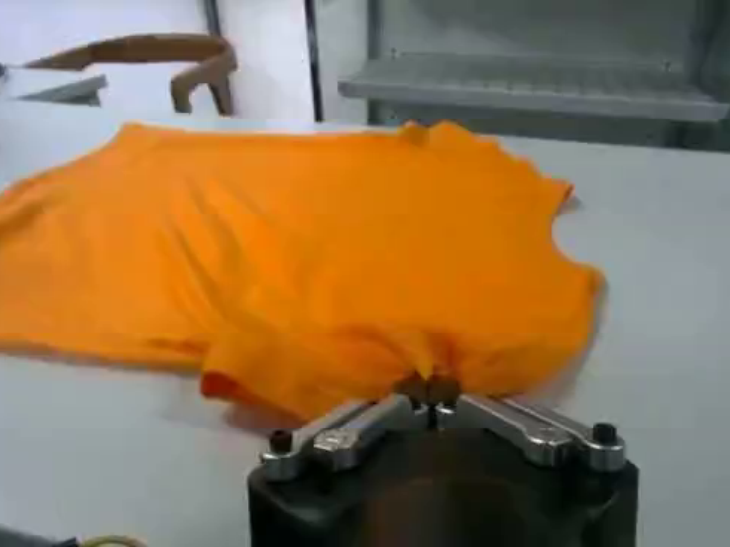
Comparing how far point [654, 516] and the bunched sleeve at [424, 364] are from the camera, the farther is the bunched sleeve at [424, 364].
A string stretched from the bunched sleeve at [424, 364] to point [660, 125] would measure 1424mm.
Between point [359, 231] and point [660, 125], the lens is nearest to point [359, 231].
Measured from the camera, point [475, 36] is 1412mm away.
